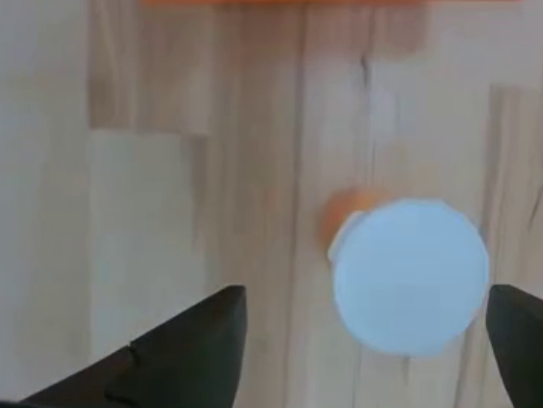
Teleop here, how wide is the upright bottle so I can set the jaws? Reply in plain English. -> The breadth of the upright bottle is about 45 mm.
